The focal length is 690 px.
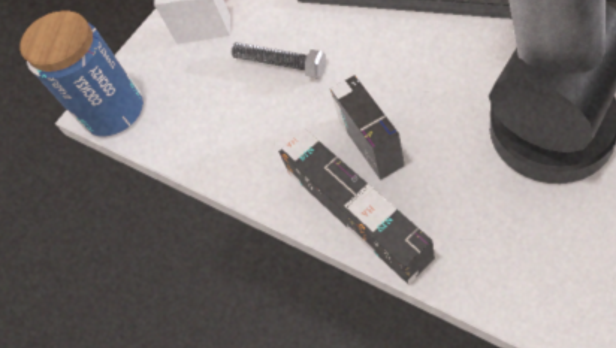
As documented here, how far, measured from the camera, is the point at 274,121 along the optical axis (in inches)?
31.13

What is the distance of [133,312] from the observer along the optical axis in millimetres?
1475

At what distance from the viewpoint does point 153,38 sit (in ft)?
2.905

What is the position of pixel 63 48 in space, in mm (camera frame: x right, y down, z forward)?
(-238, -125, 709)

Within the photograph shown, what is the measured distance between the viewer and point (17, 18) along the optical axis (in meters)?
1.945

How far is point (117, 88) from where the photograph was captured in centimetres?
77.3

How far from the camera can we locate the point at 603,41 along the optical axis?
56.4 cm

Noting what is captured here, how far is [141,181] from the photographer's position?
1.621 metres

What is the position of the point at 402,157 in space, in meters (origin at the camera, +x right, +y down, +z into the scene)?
(0.099, -0.017, 0.713)

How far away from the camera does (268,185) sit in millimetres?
753

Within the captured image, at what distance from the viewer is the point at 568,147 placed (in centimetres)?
62.1

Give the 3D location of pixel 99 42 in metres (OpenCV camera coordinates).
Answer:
(-0.212, -0.136, 0.733)
